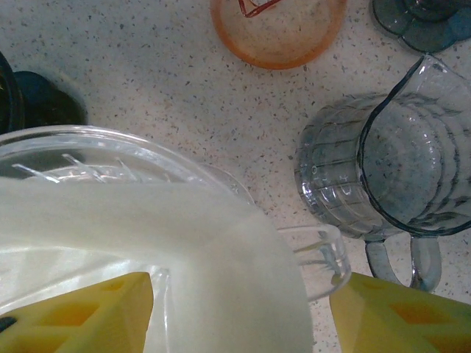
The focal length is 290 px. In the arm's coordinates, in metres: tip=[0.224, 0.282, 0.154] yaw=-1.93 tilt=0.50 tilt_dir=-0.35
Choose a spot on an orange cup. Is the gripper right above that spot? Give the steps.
Orange cup: pixel (279, 30)
Spot straight below the gripper: (240, 229)
Gap right in the image ≈ 0.033 m
Gap up in the image ≈ 0.162 m
Image right, in the arm's axes = (cos(yaw), sin(yaw)) = (cos(-1.93), sin(-1.93)) = (-0.352, -0.936)
Image up, in the arm's axes = (-sin(yaw), cos(yaw)) = (0.936, -0.352)
Move = gap right × image right + gap up × image up = 0.033 × (-0.352, -0.936) + 0.162 × (0.936, -0.352) = (0.140, -0.088) m
New position = tip + move = (0.224, 0.282) + (0.140, -0.088) = (0.364, 0.194) m
Distance to move = √(0.140² + (-0.088)²) = 0.165 m
Lined up (within 0.02 m)? 0.165 ≥ 0.02, so no
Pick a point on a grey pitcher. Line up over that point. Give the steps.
Grey pitcher: pixel (375, 169)
Spot straight below the gripper: (240, 229)
Gap right in the image ≈ 0.111 m
Gap up in the image ≈ 0.047 m
Image right, in the arm's axes = (cos(yaw), sin(yaw)) = (cos(-1.93), sin(-1.93)) = (-0.352, -0.936)
Image up, in the arm's axes = (-sin(yaw), cos(yaw)) = (0.936, -0.352)
Move = gap right × image right + gap up × image up = 0.111 × (-0.352, -0.936) + 0.047 × (0.936, -0.352) = (0.005, -0.120) m
New position = tip + move = (0.224, 0.282) + (0.005, -0.120) = (0.229, 0.162) m
Distance to move = √(0.005² + (-0.120)²) = 0.120 m
Lined up already (within 0.02 m)? 0.120 ≥ 0.02, so no
